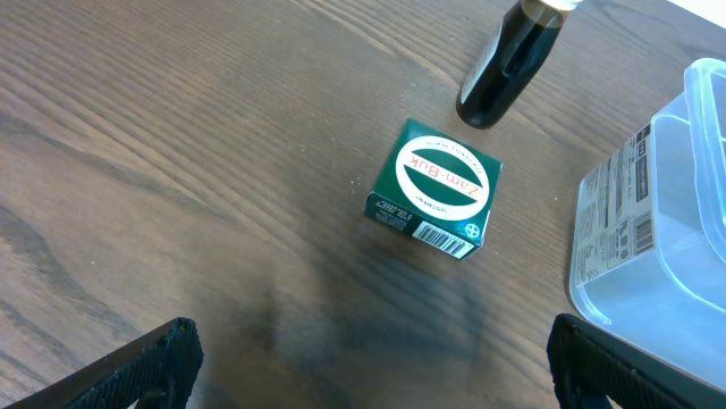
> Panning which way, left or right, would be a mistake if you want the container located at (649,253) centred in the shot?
Left
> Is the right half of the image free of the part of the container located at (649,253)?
No
